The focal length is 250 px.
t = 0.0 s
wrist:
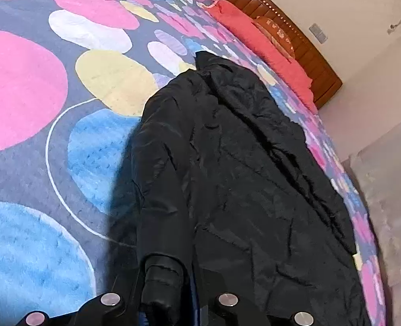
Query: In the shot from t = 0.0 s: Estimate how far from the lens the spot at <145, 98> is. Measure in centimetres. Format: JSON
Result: {"answer_cm": 25.6}
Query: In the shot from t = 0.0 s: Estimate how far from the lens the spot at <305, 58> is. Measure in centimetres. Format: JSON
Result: {"answer_cm": 171.6}
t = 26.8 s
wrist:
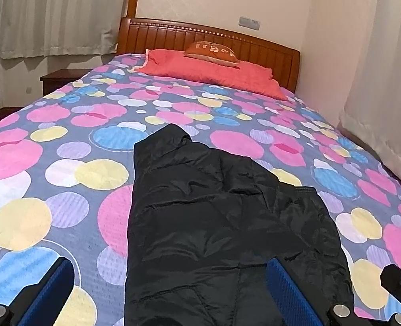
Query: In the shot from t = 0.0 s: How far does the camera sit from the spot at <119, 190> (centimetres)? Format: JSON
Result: {"answer_cm": 17.3}
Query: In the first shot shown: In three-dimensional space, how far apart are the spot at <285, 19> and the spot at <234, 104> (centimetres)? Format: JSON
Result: {"answer_cm": 173.8}
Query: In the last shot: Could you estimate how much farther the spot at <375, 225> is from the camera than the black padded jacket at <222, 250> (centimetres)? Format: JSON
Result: {"answer_cm": 26.1}
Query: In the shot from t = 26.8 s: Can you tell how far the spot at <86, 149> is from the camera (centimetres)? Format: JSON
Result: {"answer_cm": 48.1}
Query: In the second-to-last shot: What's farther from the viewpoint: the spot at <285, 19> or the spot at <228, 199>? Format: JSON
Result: {"answer": "spot at <285, 19>"}
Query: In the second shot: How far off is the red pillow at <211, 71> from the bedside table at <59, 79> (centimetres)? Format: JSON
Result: {"answer_cm": 107.7}
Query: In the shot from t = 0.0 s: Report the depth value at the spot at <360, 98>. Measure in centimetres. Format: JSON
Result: {"answer_cm": 150.7}
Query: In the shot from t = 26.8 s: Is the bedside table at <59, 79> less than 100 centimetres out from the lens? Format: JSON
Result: {"answer": false}
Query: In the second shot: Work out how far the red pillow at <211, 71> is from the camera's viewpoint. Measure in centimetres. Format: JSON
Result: {"answer_cm": 142.1}
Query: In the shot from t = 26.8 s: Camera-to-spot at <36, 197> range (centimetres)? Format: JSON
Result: {"answer_cm": 32.0}
